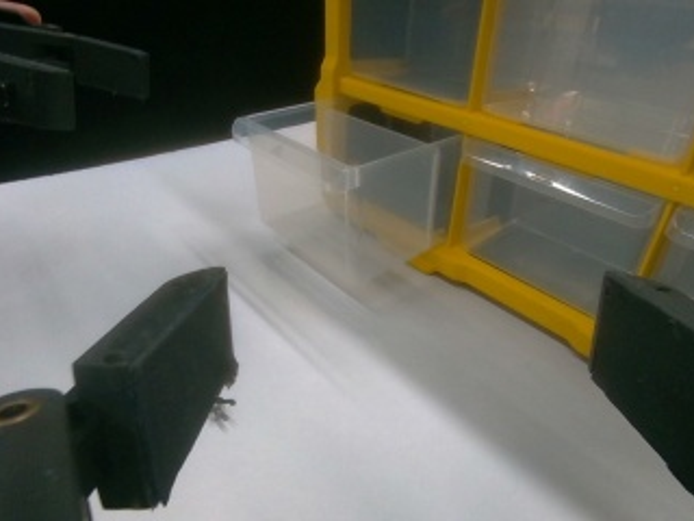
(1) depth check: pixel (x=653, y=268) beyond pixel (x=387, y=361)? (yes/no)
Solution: no
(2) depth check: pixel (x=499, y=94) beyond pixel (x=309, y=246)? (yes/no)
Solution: no
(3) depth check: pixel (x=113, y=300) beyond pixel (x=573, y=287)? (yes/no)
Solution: yes
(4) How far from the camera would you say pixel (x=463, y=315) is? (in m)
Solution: about 0.310 metres
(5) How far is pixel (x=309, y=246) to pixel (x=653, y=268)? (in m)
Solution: about 0.210 metres
